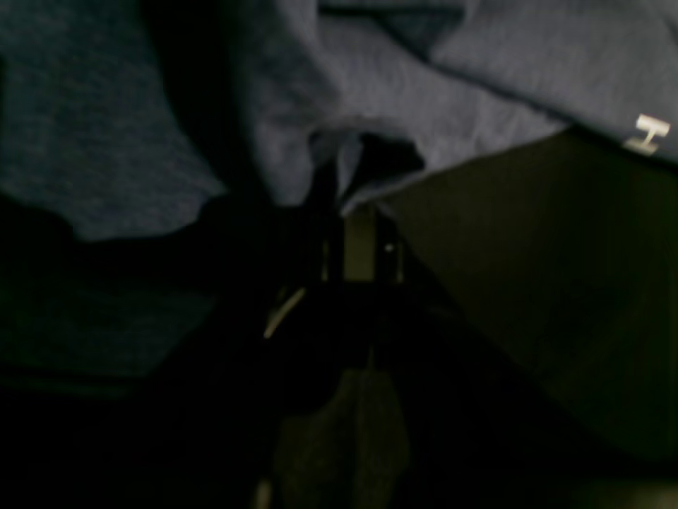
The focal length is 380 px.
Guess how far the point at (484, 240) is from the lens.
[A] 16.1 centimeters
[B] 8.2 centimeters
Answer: A
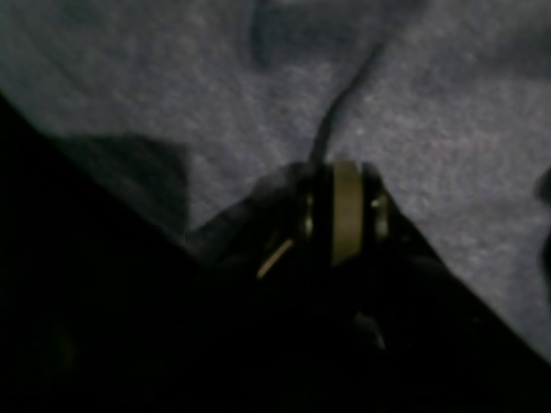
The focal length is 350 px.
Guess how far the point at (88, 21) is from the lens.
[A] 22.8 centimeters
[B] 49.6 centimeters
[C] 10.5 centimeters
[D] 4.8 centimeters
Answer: C
